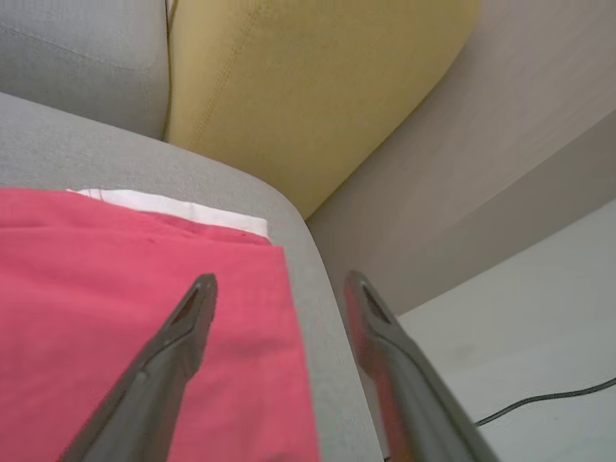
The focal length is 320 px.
From the lens, the surface at (424,83) is about 0.468 metres away.
Of the surface at (156,87) and the surface at (414,289), the camera is farther from the surface at (414,289).
Checking the surface at (402,264) against the surface at (382,71), the farther from the camera turns out to be the surface at (402,264).
The z-distance from the camera to the surface at (85,73) is 0.388 metres.
The camera's distance to the surface at (85,169) comes out to 0.238 metres.
The estimated distance from the surface at (156,87) to the surface at (414,289) is 0.536 metres.
